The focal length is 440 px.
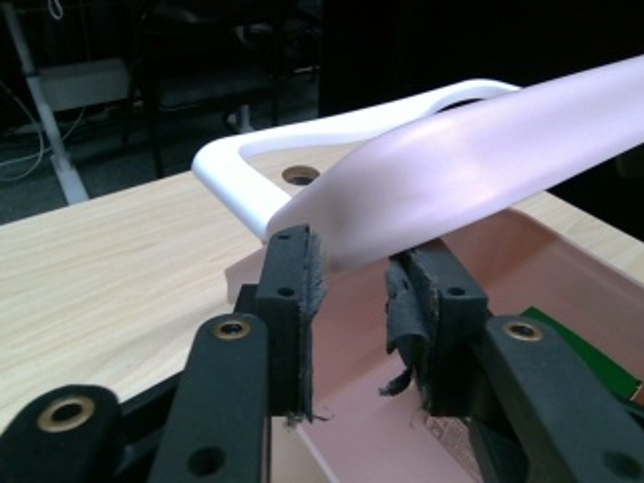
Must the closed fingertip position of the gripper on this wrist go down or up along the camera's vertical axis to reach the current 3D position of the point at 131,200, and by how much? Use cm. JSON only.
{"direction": "up", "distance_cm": 5.5}

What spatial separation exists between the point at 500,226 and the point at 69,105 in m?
1.64

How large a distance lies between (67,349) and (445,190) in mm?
352

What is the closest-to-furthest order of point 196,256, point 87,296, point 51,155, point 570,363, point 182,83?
point 570,363
point 87,296
point 196,256
point 182,83
point 51,155

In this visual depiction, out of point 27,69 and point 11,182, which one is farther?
point 11,182

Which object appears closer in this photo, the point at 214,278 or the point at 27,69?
the point at 214,278

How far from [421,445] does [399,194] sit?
26.0 cm

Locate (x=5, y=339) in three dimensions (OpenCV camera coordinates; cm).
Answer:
(-25.6, 7.9, 34.7)

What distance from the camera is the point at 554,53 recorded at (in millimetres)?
975

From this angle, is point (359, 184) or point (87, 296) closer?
point (359, 184)

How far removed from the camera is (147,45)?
1.22 meters

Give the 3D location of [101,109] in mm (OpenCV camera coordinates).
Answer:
(-935, -559, 1830)

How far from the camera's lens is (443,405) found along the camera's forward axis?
0.262ft

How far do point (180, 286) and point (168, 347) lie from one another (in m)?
0.07

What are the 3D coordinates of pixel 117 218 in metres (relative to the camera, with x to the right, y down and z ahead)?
(-0.224, -0.025, 0.474)

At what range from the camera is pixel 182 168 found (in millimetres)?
1715

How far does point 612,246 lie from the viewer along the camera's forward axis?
1.576ft

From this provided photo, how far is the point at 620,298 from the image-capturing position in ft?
0.86

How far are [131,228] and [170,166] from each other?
4.420ft

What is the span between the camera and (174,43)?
1.32 meters

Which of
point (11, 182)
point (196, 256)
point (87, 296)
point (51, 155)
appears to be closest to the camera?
point (87, 296)

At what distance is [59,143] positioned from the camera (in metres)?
1.54

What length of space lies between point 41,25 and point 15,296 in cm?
149.4

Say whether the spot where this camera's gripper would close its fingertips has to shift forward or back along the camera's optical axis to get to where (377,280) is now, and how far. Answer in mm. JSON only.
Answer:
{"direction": "forward", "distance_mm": 164}

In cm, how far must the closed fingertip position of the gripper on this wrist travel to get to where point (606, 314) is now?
23.5

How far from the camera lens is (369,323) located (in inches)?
11.82

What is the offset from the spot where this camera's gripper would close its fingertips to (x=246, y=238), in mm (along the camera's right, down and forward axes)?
(-88, -11, 348)
